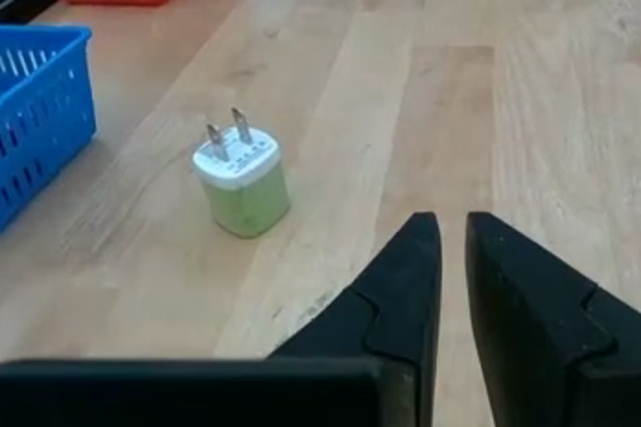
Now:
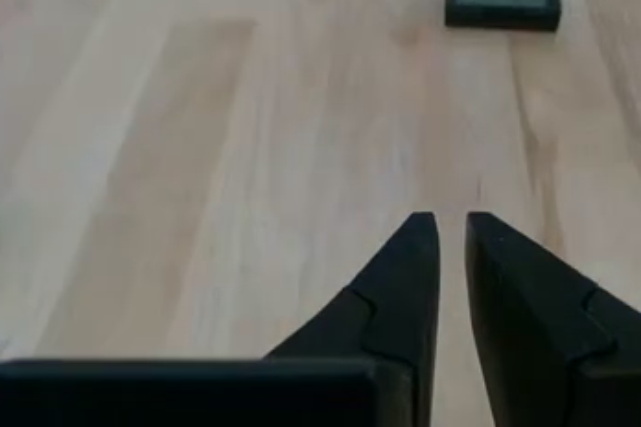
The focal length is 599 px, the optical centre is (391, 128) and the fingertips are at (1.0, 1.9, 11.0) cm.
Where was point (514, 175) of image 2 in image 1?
out of view
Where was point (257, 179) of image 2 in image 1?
[538, 169]
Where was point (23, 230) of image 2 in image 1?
[319, 202]
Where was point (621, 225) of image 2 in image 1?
out of view
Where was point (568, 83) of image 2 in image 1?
out of view
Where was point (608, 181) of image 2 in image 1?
out of view
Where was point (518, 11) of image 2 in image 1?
out of view
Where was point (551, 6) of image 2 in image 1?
out of view
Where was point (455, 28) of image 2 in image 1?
out of view
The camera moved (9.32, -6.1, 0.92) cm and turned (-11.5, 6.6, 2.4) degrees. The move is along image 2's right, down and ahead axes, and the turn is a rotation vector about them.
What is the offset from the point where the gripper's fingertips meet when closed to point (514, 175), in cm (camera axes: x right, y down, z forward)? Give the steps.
In image 1: out of view, so can't triangulate
Depth ≈ 25.9 cm
Right of the camera = (x - centre x) · depth / focal length = (514 - 391) · 25.9 / 599 = 5.3 cm
Down from the camera = (y - centre y) · depth / focal length = (175 - 128) · 25.9 / 599 = 2.0 cm
From the fingertips = (right, down, depth) - fingertips = (5.3, 2.0, 25.9) - (1.0, 1.9, 11.0) = (4.3, 0.1, 14.9) cm
Between the fingers? no
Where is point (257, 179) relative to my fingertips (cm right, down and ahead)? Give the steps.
In image 1: (538, 169)
Lens distortion: small
Without the rotation = (538, 169) rotated by (11.5, -6.6, -2.4) degrees = (466, 44)
Shift in x = 466 - 257 = 209 px
Pixels from centre = 466 - 391 = 75 px
Depth = (focal length · move right - pixels from centre · move ahead) / shift = (599 · 9.32 - 75 · 0.92) / 209 = (5582.68 - 69) / 209 = 5513.68 / 209 = 26.4 cm
Right of the camera = (x - centre x) · depth / focal length = (257 - 391) · 26.4 / 599 = -5.9 cm
Down from the camera = (y - centre y) · depth / focal length = (179 - 128) · 26.4 / 599 = 2.2 cm
From the fingertips = (right, down, depth) - fingertips = (-5.9, 2.2, 26.4) - (1.0, 1.9, 11.0) = (-6.9, 0.3, 15.4) cm
Between the fingers? no
